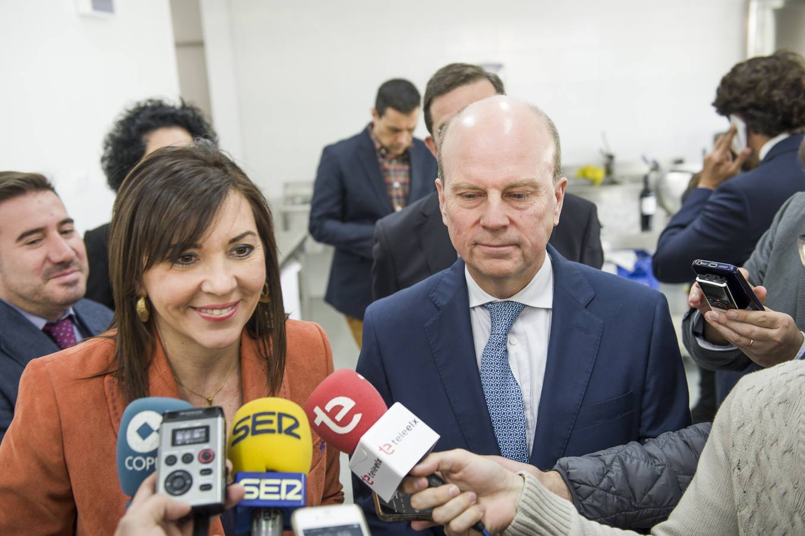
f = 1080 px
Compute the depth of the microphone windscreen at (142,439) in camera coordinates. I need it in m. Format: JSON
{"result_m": 1.24}
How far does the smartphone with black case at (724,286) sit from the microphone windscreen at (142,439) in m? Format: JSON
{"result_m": 0.82}
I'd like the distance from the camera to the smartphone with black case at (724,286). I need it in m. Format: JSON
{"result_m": 1.52}
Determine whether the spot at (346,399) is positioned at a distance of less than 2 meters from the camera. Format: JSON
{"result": true}
